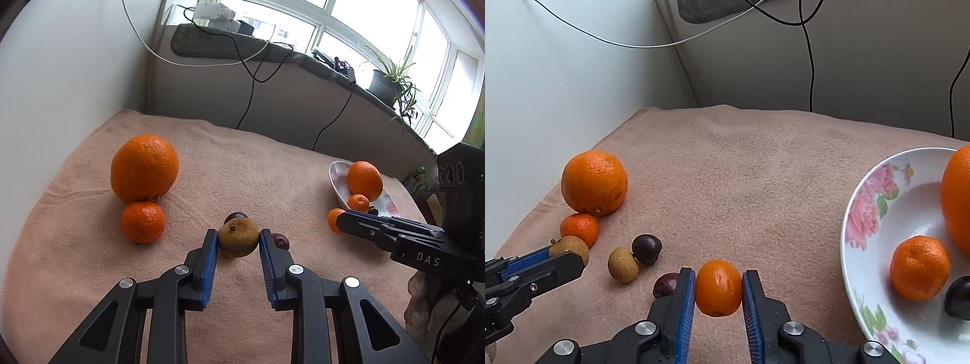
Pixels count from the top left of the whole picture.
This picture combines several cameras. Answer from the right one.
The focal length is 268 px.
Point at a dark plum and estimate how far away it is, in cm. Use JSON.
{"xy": [647, 249], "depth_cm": 20.3}
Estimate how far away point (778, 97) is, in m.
0.431
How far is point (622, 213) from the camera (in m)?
0.266
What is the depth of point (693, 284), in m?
0.110
